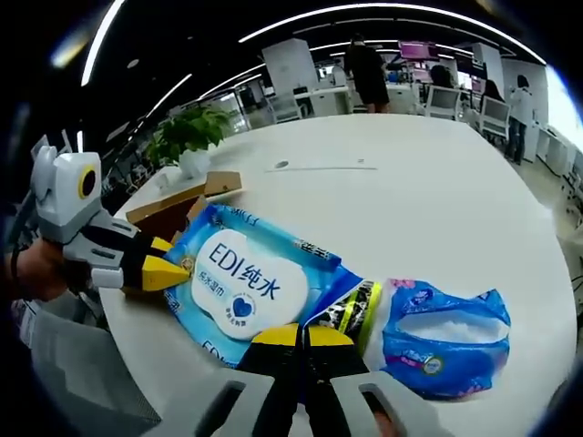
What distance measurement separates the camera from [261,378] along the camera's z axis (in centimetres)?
5.4

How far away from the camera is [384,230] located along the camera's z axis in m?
0.25

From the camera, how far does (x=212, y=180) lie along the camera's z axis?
311 mm

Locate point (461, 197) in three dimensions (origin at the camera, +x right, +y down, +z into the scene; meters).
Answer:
(0.290, -0.066, 0.253)

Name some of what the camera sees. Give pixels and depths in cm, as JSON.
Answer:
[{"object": "leafy potted plant", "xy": [187, 137], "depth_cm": 56.9}, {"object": "crumpled blue plastic bag", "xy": [444, 339], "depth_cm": 9.3}]

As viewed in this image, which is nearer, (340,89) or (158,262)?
(158,262)

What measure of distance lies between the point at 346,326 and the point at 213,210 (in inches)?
6.99

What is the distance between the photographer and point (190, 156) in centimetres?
64.1

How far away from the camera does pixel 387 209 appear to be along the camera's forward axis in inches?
11.07

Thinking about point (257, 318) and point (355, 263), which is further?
point (355, 263)

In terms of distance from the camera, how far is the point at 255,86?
4.47 m

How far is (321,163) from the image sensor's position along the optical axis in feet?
1.48

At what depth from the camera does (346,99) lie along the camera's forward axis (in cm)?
257.9

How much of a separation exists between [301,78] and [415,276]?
579.2 cm

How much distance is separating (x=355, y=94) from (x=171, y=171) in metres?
2.67

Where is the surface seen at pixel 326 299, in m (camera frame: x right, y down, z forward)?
(0.016, 0.041, 0.113)

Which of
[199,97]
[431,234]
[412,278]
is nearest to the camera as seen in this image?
[412,278]

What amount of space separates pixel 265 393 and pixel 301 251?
0.330ft
